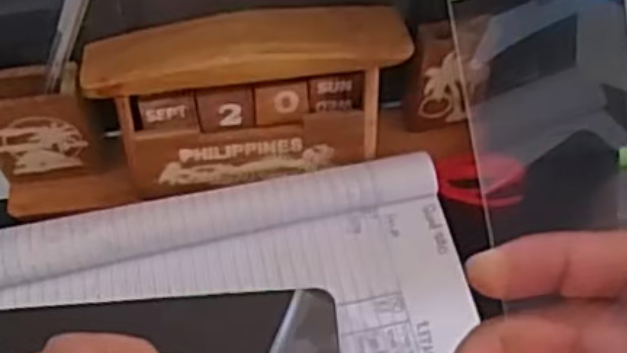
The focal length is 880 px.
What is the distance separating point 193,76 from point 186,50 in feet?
0.039

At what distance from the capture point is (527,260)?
10.02 inches

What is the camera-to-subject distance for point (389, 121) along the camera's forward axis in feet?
1.420

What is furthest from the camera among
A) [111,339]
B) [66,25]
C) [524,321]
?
[66,25]

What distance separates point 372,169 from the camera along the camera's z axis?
0.397m

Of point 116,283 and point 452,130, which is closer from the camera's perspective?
point 116,283

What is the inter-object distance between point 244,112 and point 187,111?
25 mm

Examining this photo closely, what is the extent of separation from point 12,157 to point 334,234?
0.506 feet

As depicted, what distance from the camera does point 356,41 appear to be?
0.377 m

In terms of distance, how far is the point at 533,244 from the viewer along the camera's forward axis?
0.255 meters

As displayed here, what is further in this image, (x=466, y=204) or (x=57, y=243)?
(x=466, y=204)

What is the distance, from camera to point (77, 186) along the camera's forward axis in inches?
16.81

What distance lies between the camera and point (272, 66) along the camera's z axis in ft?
1.222

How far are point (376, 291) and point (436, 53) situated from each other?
109 mm

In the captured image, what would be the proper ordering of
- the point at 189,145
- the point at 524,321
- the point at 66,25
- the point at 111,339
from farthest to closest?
the point at 189,145
the point at 66,25
the point at 111,339
the point at 524,321

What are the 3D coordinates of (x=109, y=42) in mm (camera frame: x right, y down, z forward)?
(-90, -59, 384)

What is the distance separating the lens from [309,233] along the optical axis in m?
0.396

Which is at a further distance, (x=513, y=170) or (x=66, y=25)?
(x=513, y=170)

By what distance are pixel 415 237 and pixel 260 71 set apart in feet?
0.334

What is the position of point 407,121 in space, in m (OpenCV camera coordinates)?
(0.046, -0.027, 0.430)

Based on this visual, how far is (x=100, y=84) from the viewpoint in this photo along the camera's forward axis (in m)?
0.367

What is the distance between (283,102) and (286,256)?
0.069m

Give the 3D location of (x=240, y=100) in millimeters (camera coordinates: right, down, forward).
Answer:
(-33, -34, 390)
